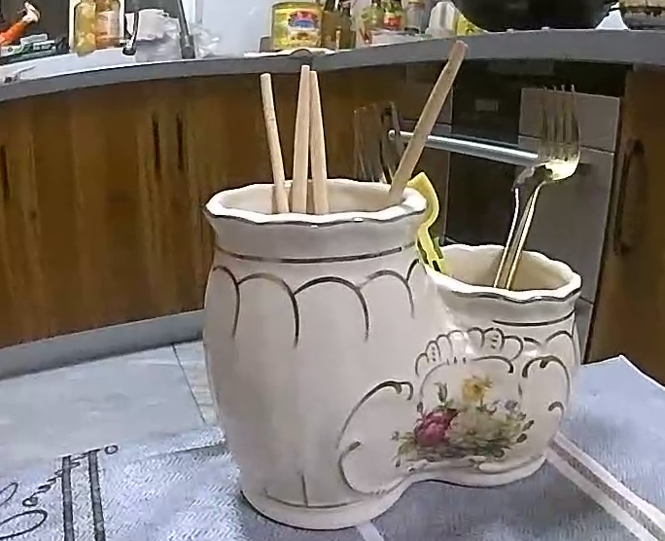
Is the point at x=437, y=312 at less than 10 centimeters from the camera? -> No
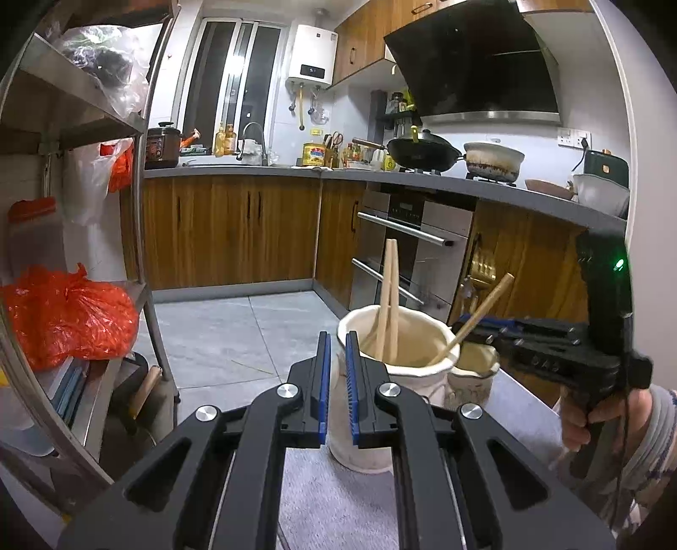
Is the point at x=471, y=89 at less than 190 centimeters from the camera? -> Yes
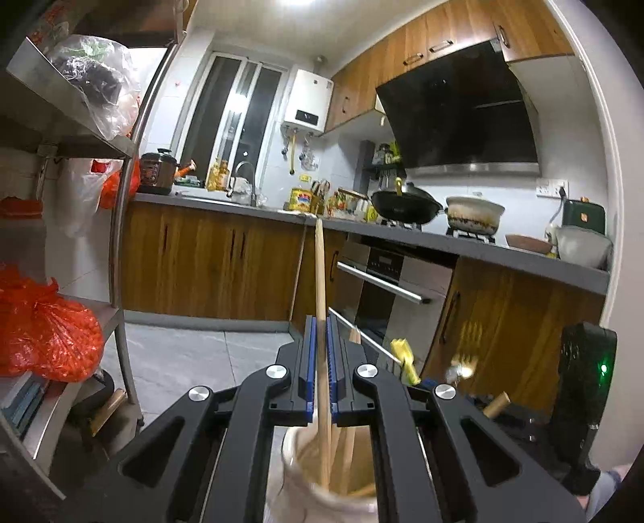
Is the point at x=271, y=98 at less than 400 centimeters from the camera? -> Yes
